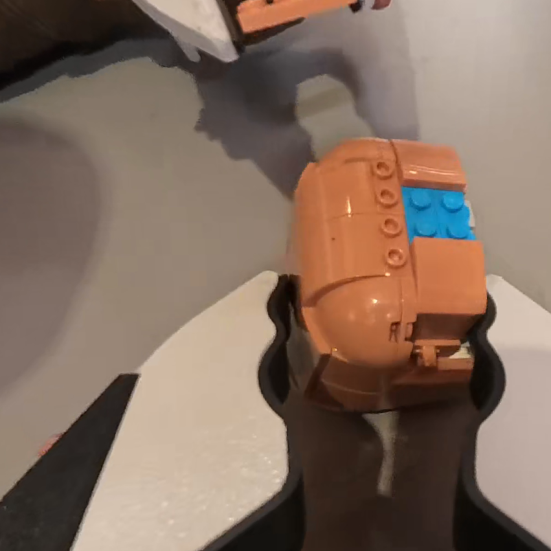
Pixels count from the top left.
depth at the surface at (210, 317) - 11.2 centimeters
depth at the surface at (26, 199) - 28.2 centimeters
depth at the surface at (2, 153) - 30.8 centimeters
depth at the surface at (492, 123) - 18.8 centimeters
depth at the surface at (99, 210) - 25.7 centimeters
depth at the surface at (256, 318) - 11.0 centimeters
